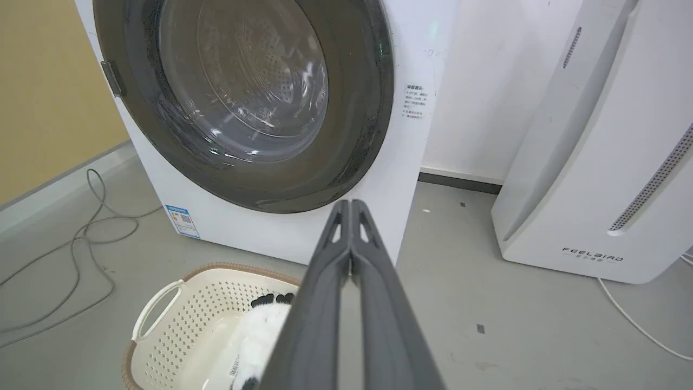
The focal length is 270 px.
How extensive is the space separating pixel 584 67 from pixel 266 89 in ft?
1.938

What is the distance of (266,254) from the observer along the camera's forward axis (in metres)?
0.696

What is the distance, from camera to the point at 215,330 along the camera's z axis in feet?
1.847

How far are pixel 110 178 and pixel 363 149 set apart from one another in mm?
1133

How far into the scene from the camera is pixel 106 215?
84.7cm

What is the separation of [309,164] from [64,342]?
66.1cm

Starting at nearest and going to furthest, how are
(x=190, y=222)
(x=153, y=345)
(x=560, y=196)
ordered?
(x=153, y=345) < (x=560, y=196) < (x=190, y=222)

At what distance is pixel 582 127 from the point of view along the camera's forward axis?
0.502 metres

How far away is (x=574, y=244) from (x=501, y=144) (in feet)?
1.249

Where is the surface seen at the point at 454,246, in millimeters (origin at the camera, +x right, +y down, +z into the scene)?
(325, 163, 789)

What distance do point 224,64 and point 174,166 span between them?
230 mm

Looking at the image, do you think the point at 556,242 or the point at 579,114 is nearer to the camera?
the point at 579,114

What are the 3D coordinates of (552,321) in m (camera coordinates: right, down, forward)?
(0.489, 0.306, 0.608)

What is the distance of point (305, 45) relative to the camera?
39.0cm

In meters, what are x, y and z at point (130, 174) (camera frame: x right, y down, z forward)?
(-0.851, -0.069, 1.035)

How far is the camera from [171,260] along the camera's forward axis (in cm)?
71.2

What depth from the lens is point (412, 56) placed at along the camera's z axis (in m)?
0.340

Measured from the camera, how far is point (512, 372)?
525mm

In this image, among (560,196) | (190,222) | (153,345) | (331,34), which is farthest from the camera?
(190,222)

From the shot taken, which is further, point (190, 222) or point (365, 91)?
point (190, 222)

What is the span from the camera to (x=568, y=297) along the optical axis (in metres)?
0.660

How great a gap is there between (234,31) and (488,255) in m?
0.814
